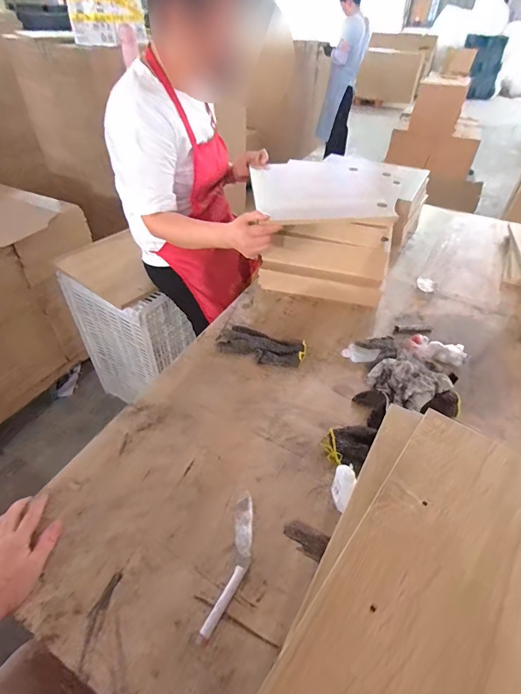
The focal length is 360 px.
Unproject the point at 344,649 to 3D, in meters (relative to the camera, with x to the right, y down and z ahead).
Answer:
(0.056, 0.202, 0.238)

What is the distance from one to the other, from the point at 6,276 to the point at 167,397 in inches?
39.66

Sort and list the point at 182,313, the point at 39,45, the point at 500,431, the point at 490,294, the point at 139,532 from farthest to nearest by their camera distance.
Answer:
1. the point at 39,45
2. the point at 182,313
3. the point at 490,294
4. the point at 500,431
5. the point at 139,532

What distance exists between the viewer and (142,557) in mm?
488

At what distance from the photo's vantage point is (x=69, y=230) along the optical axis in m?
1.443

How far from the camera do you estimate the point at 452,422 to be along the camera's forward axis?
371 mm

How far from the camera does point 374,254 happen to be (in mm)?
889

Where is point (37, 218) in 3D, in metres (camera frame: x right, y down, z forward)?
(-0.848, -0.488, 1.352)

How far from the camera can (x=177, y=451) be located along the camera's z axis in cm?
61.3

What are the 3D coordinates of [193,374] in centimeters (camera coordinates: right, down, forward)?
(-14.1, 5.7, 74.7)

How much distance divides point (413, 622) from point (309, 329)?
658 millimetres

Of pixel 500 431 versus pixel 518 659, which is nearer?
pixel 518 659

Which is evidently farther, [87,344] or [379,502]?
[87,344]

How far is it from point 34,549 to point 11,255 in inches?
45.69

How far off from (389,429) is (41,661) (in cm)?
55.6

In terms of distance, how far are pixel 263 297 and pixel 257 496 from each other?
555 mm

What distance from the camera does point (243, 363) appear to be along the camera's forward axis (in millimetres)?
766

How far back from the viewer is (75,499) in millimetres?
542

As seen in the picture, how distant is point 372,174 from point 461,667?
3.761ft

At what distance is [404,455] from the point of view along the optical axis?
34.3 cm

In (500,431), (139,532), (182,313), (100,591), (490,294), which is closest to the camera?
(100,591)

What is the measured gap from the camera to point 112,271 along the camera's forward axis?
4.087 feet

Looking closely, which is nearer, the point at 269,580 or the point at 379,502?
the point at 379,502
